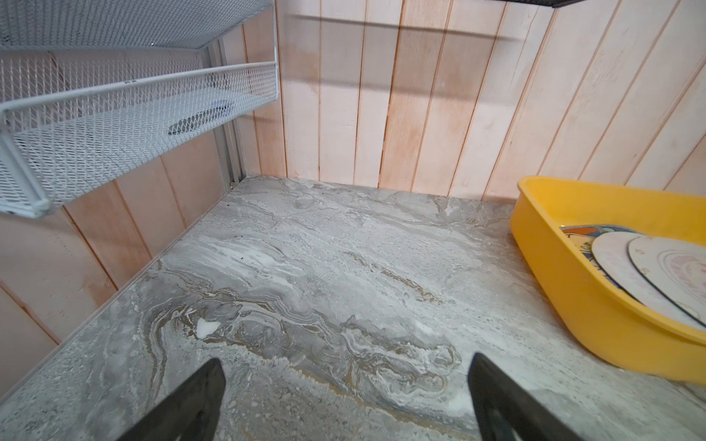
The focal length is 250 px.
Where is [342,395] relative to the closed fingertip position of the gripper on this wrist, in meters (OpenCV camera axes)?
(-0.004, 0.070, 0.091)

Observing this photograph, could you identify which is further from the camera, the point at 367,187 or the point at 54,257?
the point at 367,187

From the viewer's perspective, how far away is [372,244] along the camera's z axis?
0.33m

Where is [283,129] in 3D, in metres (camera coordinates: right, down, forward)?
(-0.120, -0.169, 0.467)

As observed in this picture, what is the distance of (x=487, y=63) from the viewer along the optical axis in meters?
0.37

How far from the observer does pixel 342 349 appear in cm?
21.5

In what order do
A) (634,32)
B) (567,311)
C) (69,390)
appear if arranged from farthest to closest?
(634,32) > (567,311) > (69,390)

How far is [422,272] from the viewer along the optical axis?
29.2cm

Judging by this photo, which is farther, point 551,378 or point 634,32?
point 634,32

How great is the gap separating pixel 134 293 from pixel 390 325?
25.7 centimetres

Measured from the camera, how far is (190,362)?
0.20m

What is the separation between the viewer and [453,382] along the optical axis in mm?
198

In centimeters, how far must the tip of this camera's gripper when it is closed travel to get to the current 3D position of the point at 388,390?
12.3

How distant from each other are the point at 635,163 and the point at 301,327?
585 mm

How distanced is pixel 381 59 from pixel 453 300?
349 millimetres

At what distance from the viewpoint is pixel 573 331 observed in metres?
0.23

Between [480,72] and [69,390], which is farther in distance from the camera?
[480,72]

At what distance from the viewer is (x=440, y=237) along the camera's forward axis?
34.8 centimetres

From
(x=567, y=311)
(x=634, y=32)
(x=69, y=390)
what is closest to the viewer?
(x=69, y=390)

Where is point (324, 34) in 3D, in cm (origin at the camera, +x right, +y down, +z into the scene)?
(-3.6, -27.8, 38.5)

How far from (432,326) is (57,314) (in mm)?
349

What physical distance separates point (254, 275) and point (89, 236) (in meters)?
0.18

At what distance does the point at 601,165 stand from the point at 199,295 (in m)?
0.63

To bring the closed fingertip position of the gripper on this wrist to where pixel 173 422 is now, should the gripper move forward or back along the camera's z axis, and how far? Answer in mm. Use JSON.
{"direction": "back", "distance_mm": 28}

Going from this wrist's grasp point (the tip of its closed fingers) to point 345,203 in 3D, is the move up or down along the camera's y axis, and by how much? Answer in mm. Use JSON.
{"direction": "up", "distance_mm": 83}

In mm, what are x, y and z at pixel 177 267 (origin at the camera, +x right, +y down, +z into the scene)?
(-191, 45, 279)

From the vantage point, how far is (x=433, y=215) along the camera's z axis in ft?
1.29
